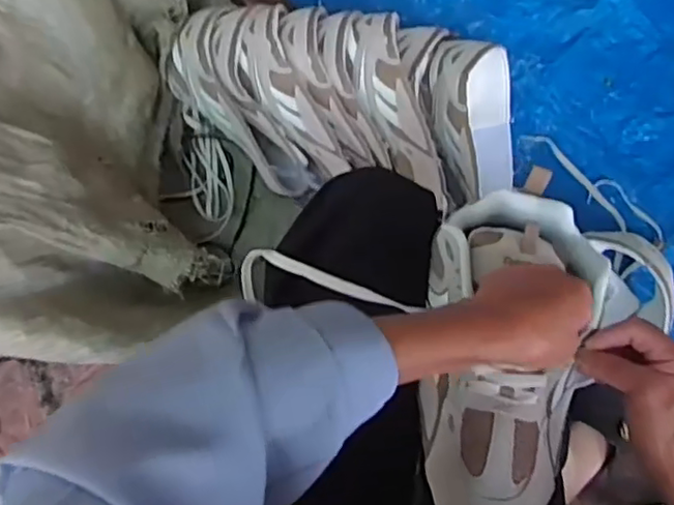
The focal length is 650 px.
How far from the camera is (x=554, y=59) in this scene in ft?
2.825

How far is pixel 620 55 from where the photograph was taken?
33.79 inches

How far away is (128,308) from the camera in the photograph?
75.9cm

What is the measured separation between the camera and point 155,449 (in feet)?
0.917

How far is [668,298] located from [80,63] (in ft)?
2.334

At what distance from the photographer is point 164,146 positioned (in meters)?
0.868

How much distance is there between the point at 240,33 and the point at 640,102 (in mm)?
525

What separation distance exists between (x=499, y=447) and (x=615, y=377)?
3.56 inches

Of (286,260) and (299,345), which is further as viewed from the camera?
(286,260)

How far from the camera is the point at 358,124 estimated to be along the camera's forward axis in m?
0.765

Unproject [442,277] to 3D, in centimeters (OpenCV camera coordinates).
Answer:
(7.7, 1.9, 46.9)

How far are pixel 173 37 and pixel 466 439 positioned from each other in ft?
1.954

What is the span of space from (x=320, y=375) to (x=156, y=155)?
57.7 centimetres

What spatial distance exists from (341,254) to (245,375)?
188 mm

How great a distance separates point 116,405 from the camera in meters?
0.292

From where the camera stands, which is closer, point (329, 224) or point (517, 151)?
point (329, 224)

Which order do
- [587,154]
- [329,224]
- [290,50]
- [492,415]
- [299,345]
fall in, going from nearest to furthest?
[299,345] < [492,415] < [329,224] < [290,50] < [587,154]

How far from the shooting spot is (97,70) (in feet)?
2.510

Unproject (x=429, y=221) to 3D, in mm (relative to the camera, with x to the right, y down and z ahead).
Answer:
(75, -24, 518)

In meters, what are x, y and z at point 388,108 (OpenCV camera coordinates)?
(0.060, -0.164, 0.739)

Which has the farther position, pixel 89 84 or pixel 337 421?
pixel 89 84

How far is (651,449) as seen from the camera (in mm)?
408

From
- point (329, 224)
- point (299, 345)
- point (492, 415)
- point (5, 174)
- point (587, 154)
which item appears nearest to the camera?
point (299, 345)
